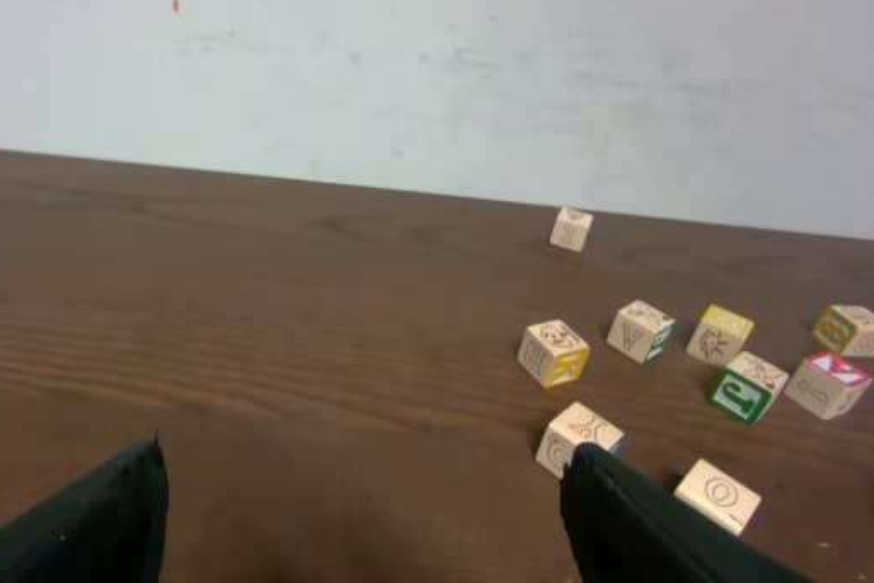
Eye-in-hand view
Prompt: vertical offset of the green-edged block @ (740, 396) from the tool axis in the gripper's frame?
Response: 15.0 centimeters down.

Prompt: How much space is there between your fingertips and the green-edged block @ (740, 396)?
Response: 35.1 centimeters.

